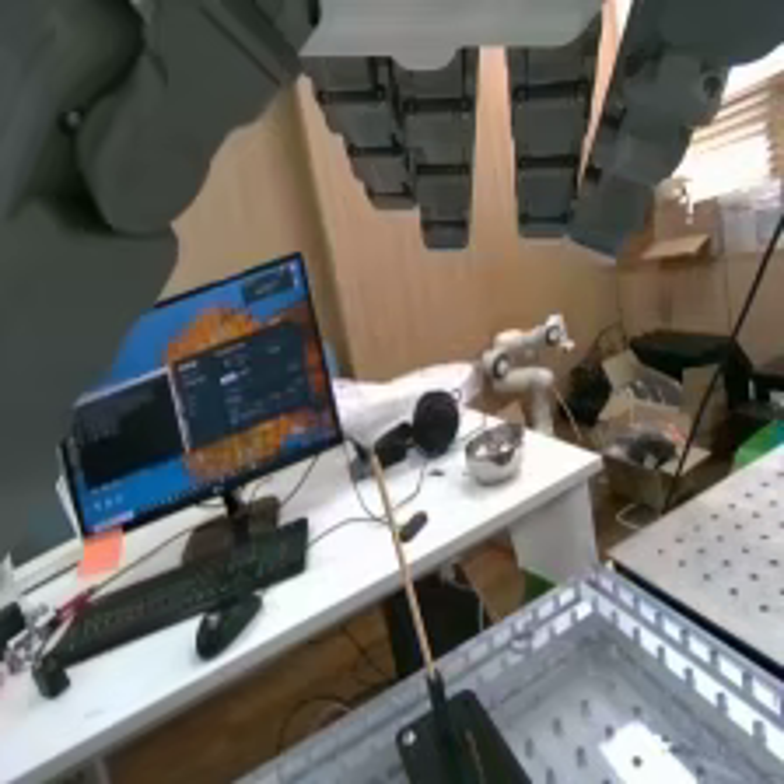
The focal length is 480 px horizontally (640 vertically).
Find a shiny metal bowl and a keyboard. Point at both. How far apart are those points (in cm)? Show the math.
Shiny metal bowl: at (495, 456), depth ≈ 86.9 cm
Keyboard: at (138, 610), depth ≈ 83.1 cm
Difference across the image ≈ 66.0 cm
Depth difference = 86.9 - 83.1 = 3.8 cm
Straight-line distance = sqrt(difference across the image^2 + depth difference^2) = sqrt(66.0^2 + 3.8^2) = 66.1 cm
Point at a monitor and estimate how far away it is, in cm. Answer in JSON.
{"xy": [218, 386], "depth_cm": 100.7}
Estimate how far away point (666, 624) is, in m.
0.40
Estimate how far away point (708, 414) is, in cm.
210.6
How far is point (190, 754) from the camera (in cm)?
168.6
